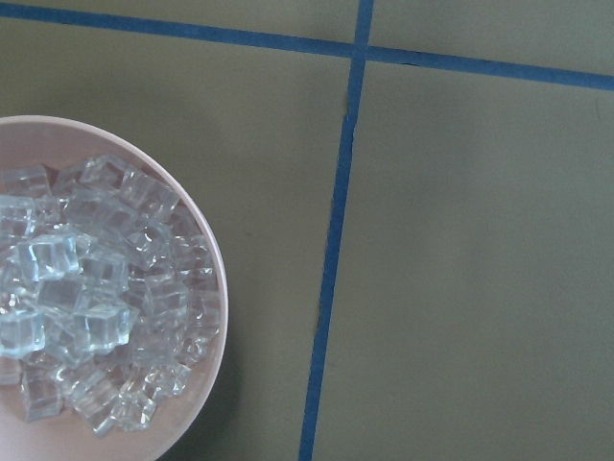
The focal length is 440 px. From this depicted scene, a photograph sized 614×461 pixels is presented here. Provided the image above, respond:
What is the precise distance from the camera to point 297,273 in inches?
12.81

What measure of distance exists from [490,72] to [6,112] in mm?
354

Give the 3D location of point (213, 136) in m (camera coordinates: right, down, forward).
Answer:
(-0.069, -0.067, 0.323)

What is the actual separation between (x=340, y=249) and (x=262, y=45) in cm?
15.7

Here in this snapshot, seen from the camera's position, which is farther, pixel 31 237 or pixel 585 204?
pixel 585 204

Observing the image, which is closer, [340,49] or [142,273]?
[142,273]

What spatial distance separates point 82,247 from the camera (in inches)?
10.59

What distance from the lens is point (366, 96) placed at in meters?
0.318

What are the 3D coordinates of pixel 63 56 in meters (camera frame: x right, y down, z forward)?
(-0.179, -0.126, 0.324)

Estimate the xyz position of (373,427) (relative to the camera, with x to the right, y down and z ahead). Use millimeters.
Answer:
(49, 147, 329)

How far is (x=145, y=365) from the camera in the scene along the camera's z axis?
28.1 cm

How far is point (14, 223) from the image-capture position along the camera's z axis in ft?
0.868

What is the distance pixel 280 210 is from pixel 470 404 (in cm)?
19.9

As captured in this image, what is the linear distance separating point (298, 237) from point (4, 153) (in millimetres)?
189

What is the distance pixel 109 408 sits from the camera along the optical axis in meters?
0.280

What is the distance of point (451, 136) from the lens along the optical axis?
1.042ft

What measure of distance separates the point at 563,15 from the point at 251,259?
0.924 ft

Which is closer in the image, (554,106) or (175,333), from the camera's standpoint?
(175,333)

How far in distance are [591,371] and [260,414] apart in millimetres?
245

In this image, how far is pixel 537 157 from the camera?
31.7 centimetres

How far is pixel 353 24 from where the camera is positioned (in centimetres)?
31.7
